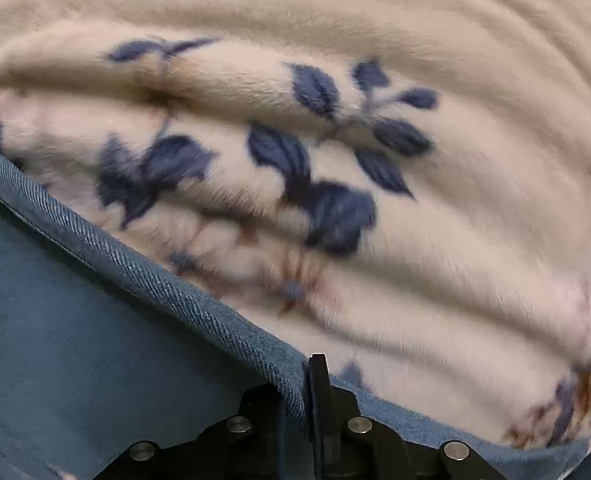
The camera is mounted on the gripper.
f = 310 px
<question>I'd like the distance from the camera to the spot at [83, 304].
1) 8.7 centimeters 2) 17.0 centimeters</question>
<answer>1)</answer>
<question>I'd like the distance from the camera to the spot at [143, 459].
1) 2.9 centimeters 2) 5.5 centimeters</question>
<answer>2)</answer>
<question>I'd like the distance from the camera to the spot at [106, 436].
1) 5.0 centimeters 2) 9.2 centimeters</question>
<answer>2)</answer>
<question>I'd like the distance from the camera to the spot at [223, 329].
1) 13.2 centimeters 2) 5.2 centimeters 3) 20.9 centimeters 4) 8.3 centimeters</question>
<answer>4)</answer>
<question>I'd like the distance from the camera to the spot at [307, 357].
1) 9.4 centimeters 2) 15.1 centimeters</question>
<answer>1)</answer>
